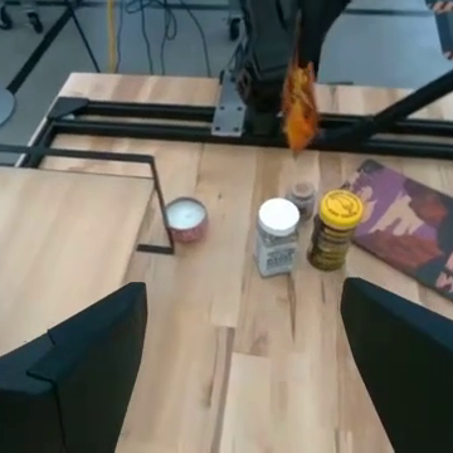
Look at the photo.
how far forward must the claw go to be level with the yellow-lidded spice jar at 337,218
Options: 16.5 cm | 8.1 cm | 33.3 cm | 4.0 cm
33.3 cm
By how much, and which way, is the yellow-lidded spice jar at 337,218 off to the side of the gripper?
Options: right 12.9 cm | left 12.9 cm
right 12.9 cm
